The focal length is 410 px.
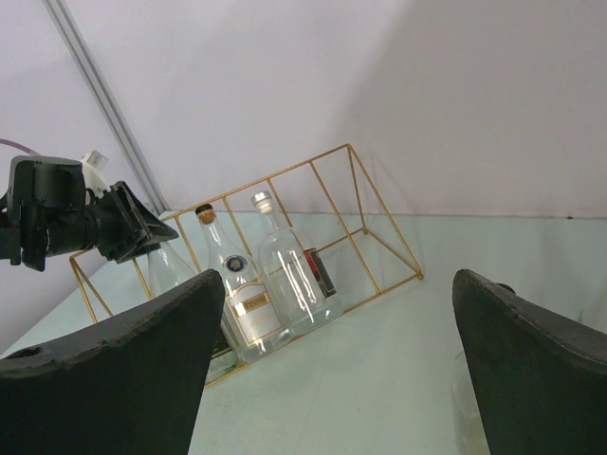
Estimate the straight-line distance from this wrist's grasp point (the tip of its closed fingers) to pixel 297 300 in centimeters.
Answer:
48.9

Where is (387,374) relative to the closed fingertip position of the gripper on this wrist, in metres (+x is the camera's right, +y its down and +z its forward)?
(0.111, 0.196, 0.436)

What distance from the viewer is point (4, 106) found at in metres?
0.889

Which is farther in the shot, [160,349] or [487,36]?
[487,36]

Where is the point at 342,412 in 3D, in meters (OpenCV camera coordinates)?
(0.055, 0.255, 0.556)

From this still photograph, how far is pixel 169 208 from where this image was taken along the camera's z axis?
4.068ft

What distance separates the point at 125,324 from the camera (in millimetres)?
97

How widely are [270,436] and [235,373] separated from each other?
5.14 inches

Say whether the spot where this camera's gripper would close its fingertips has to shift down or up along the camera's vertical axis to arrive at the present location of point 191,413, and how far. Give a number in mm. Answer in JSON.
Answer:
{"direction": "down", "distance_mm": 37}

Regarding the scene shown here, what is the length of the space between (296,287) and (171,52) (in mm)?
628

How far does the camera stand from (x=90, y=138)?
105.7 centimetres

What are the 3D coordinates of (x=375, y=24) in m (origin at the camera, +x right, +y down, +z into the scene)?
(0.129, -0.366, 0.723)

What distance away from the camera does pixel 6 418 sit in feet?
0.194

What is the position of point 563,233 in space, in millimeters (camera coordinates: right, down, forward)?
(491, 12, 728)

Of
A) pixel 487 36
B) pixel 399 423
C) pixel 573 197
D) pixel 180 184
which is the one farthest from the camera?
pixel 180 184

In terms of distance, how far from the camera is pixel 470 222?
0.827 m

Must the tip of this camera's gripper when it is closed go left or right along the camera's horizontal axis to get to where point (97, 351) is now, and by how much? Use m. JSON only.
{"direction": "left", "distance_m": 0.051}

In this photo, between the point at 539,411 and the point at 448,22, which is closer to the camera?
the point at 539,411

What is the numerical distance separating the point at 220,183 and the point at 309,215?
0.266m

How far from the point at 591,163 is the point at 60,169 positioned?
0.842m

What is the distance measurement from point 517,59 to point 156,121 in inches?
32.73

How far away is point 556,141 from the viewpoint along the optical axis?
710 millimetres

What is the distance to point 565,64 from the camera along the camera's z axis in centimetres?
63.8

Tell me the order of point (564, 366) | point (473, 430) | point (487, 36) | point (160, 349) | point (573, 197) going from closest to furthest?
point (564, 366) < point (160, 349) < point (473, 430) < point (487, 36) < point (573, 197)

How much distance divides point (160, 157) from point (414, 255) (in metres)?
0.732

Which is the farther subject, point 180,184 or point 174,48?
point 180,184

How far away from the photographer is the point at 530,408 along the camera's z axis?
8.4 centimetres
